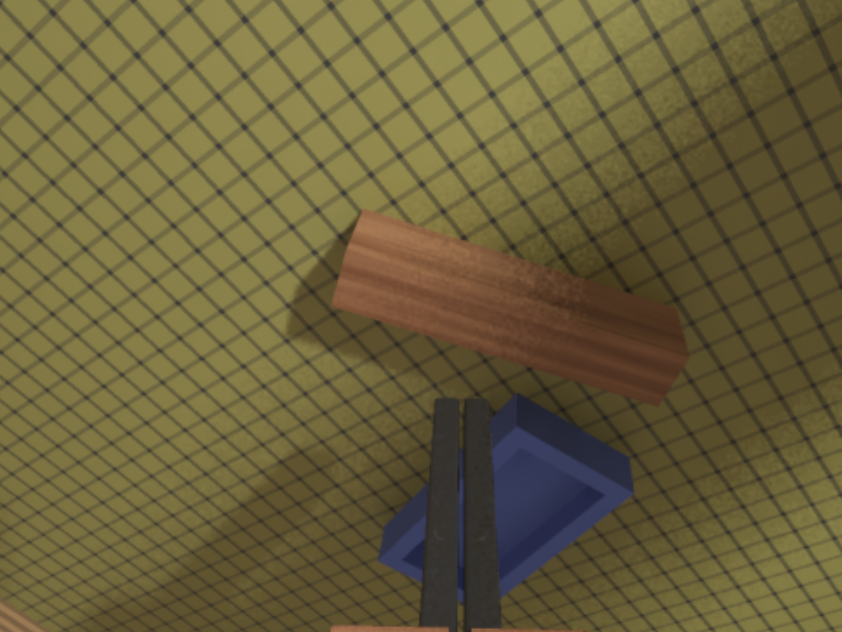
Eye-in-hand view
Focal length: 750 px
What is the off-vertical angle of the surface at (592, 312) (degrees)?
0 degrees
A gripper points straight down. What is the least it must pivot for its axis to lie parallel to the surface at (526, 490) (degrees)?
90 degrees
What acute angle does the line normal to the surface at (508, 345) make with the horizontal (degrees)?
90 degrees
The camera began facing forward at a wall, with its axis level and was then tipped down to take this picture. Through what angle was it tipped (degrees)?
54 degrees
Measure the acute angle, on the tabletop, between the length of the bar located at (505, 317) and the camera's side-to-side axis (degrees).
16 degrees
